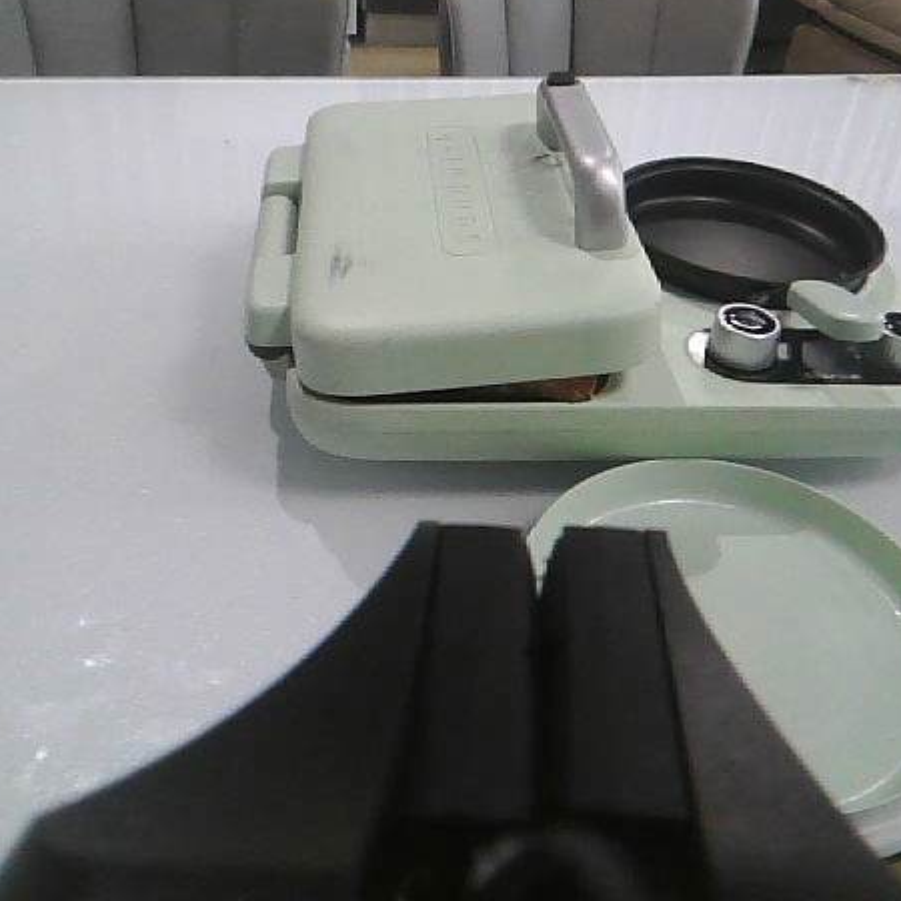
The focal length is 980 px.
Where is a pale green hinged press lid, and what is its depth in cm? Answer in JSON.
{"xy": [469, 255], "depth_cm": 44.4}
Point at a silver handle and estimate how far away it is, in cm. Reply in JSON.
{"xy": [571, 129], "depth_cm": 46.3}
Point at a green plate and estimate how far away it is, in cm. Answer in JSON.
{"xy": [833, 625], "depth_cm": 41.7}
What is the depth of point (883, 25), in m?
1.708
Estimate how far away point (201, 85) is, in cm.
86.3
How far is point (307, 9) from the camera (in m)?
1.187
